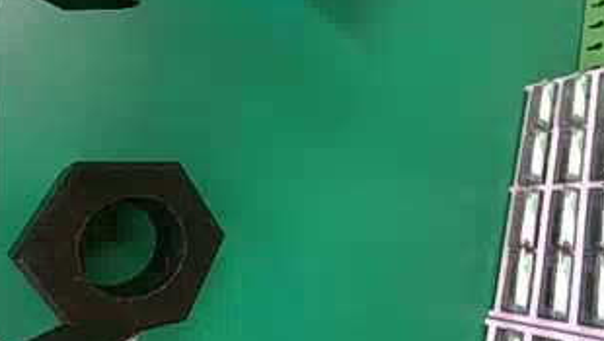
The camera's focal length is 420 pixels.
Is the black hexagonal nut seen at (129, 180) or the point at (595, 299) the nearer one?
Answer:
The black hexagonal nut seen at (129, 180)
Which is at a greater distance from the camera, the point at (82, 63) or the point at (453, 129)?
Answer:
The point at (453, 129)
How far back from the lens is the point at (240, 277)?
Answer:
12.1 in
